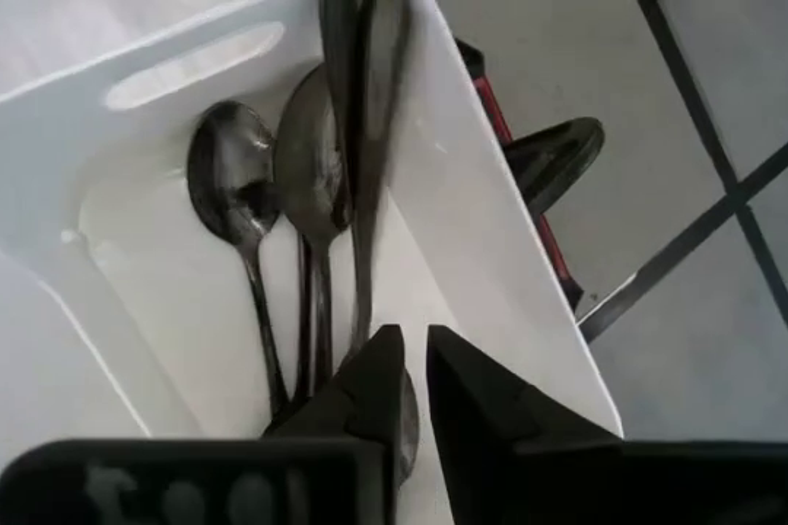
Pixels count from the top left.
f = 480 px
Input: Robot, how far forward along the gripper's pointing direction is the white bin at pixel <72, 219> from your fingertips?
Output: about 3.1in
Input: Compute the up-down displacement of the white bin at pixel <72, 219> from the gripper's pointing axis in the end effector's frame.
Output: up 0.4in
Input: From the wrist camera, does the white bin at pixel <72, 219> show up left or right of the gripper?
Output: left
